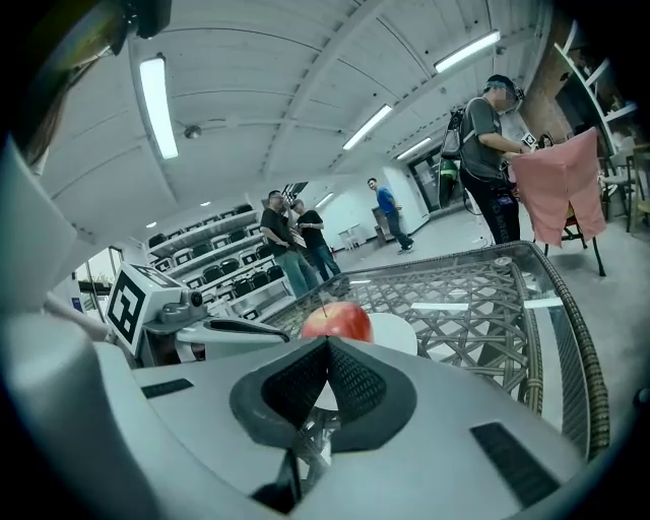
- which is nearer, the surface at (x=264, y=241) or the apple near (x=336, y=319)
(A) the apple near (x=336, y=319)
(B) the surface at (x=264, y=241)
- (A)
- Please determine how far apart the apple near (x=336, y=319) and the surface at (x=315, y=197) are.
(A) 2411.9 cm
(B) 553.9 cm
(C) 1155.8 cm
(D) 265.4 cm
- (B)
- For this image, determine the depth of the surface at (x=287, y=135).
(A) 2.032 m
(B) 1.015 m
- (A)
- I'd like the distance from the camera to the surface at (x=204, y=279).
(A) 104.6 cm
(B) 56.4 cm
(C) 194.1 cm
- (C)
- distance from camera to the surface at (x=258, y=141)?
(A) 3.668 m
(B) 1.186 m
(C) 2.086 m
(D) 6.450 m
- (C)
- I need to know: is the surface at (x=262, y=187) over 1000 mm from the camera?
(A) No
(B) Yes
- (B)
